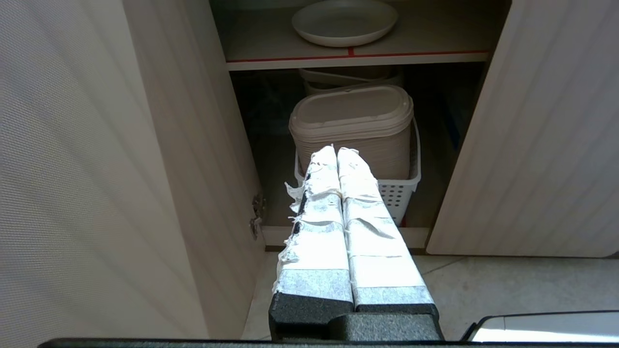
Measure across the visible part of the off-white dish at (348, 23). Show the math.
Real span ≈ 18.8 cm
Opposite edges: (292, 23), (394, 23)
Span in the image = 394 − 292 = 102 px
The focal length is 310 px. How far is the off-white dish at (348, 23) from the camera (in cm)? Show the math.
Distance from the camera = focal length × real span ÷ span in the image = 310 × 18.8 ÷ 102 = 57.1 cm
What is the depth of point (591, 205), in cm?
57.6
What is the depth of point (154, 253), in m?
0.361
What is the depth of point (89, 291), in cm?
27.7
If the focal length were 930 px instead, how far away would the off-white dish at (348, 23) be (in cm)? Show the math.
Distance from the camera = focal length × real span ÷ span in the image = 930 × 18.8 ÷ 102 = 171.4 cm
